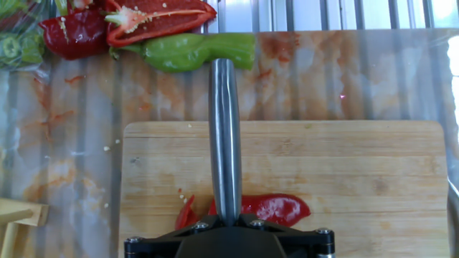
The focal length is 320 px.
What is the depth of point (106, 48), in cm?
36.5
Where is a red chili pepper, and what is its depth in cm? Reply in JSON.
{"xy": [148, 18], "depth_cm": 34.7}
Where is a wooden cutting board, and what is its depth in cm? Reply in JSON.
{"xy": [362, 168], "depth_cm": 33.9}
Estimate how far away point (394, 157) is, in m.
0.34
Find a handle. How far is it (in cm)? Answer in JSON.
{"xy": [224, 108], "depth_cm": 15.6}
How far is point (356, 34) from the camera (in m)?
0.38
